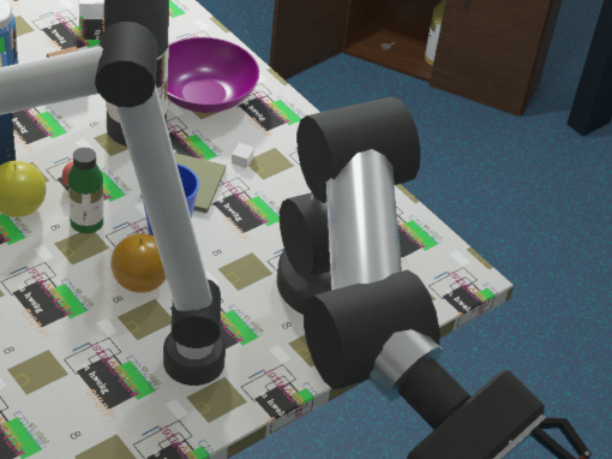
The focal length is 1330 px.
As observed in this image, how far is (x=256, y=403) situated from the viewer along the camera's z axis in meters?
1.630

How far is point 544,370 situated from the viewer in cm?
286.5

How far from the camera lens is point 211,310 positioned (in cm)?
157.2

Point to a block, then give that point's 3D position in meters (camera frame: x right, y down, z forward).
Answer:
(243, 155), at (-0.091, -0.106, 1.926)

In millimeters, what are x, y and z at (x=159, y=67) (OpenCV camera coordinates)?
(-204, -224, 1862)

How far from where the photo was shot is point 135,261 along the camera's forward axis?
169.3cm

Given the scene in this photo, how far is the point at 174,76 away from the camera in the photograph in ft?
6.731

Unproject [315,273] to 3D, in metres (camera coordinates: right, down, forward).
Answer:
(0.011, 0.055, 1.673)

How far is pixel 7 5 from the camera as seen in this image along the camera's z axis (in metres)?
1.912

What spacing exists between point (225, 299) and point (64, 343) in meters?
0.216

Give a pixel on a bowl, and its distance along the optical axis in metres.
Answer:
[209,73], 2.073 metres

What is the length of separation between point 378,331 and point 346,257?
10.8cm

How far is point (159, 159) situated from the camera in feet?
4.590

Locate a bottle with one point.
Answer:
(85, 192)

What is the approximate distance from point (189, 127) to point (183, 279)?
50.7cm

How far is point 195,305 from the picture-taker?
1.558 metres
